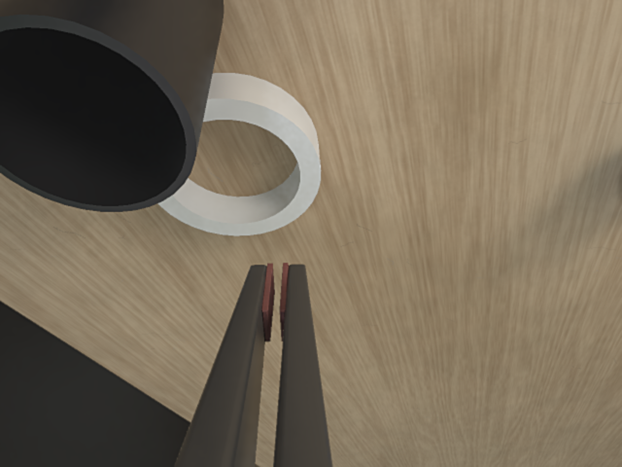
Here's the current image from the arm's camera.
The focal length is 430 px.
Quick one: fingertip distance to the roll of tape at column 274, row 202, in centimeters? Just the number.
Answer: 13.9
How far is the mug at column 102, row 101 from the end of the gripper fingers, in centimeters? Just the number.
Answer: 11.4
Looking at this frame, should the TCP go left to align with the spot at pixel column 121, row 246?
Answer: Yes.
